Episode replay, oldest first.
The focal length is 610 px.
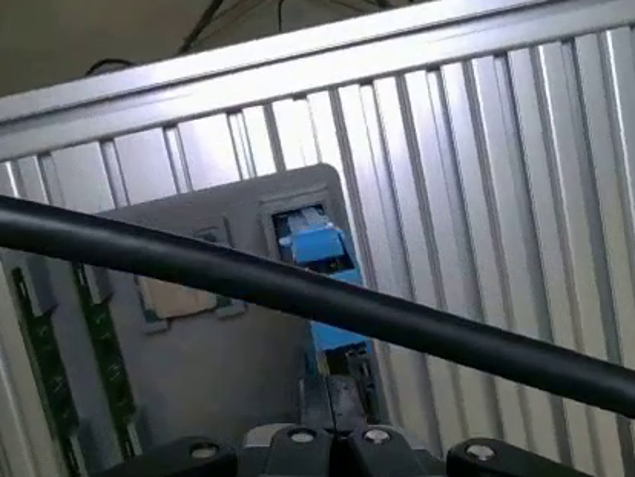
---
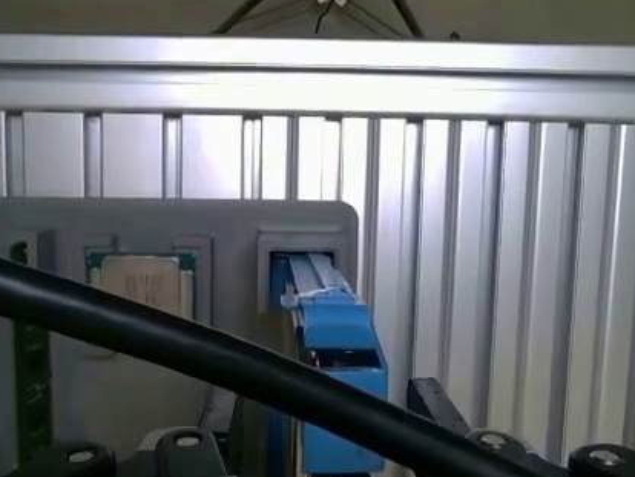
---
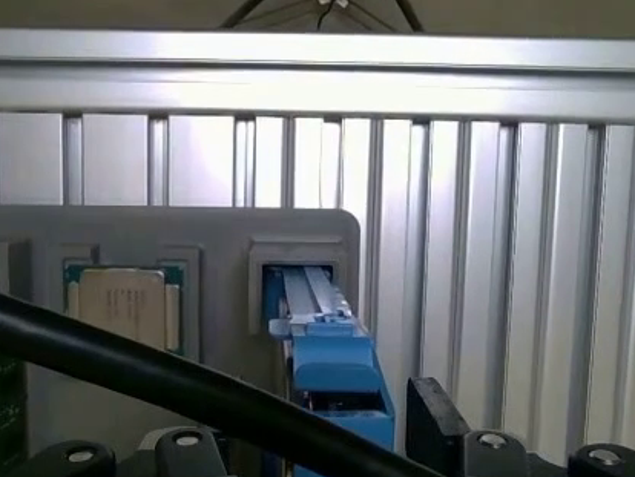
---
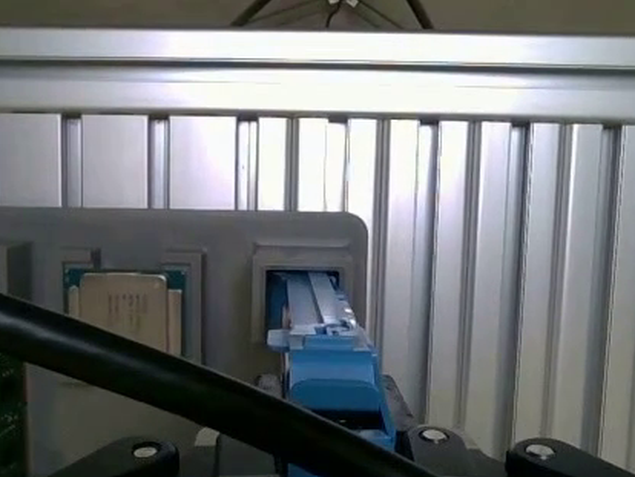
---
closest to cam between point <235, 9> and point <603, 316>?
point <603, 316>
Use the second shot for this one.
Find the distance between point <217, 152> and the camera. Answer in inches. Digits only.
11.7
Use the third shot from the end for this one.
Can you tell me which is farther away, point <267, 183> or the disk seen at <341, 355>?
point <267, 183>
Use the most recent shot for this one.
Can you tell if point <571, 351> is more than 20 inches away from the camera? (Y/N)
N
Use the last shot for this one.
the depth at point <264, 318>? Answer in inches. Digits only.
10.0
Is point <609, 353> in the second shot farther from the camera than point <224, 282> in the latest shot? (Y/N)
Y
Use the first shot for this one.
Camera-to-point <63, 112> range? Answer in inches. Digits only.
13.9
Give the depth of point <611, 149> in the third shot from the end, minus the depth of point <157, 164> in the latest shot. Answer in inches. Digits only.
1.7
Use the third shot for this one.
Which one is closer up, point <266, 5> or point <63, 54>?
point <63, 54>
